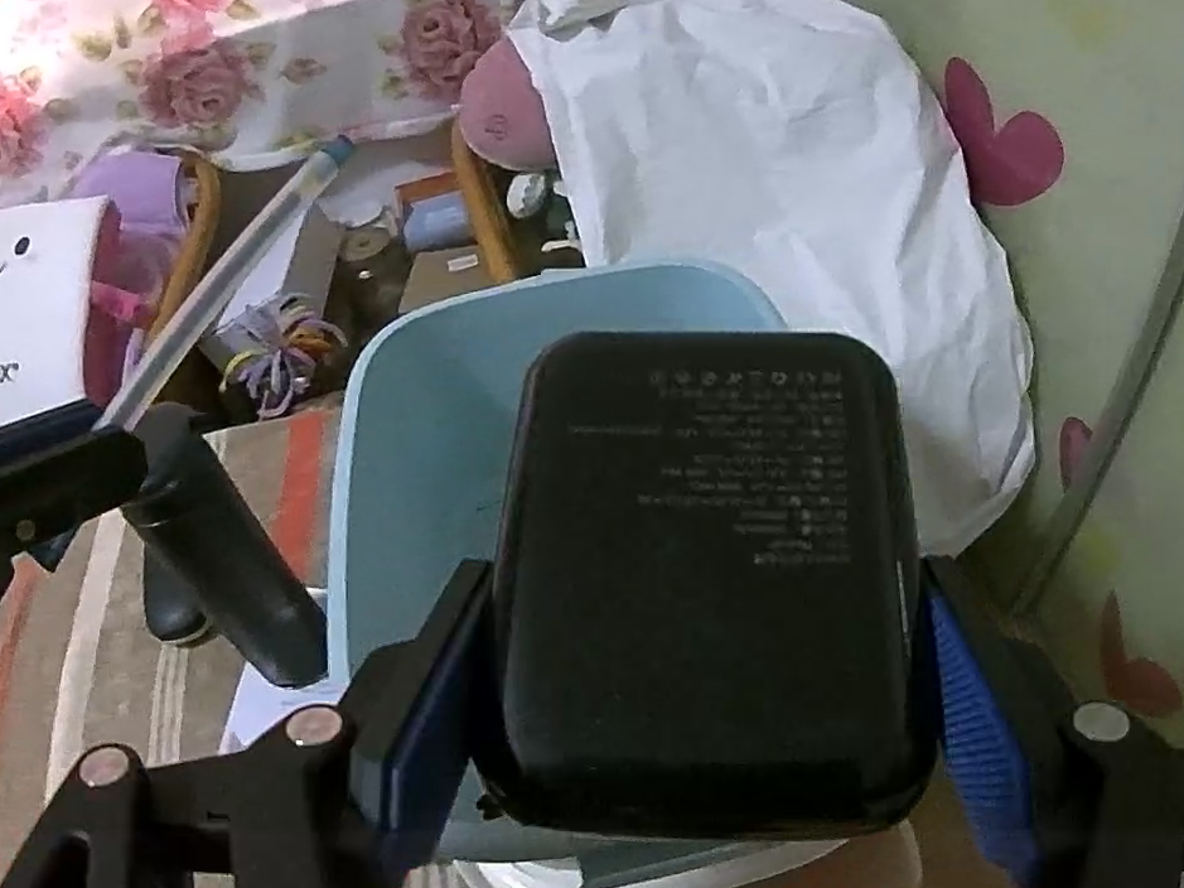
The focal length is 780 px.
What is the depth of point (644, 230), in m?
0.794
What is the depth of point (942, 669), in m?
0.090
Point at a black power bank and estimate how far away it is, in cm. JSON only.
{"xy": [705, 579], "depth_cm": 9.9}
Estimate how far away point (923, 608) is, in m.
0.098
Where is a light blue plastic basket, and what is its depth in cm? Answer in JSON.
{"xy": [431, 396], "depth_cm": 47.9}
